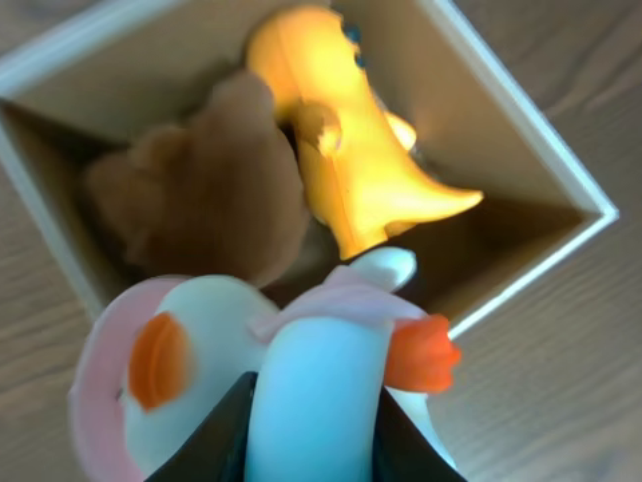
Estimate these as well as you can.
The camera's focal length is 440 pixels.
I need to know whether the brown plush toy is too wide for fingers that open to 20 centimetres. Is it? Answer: No.
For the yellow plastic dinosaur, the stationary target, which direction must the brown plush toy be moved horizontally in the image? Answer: right
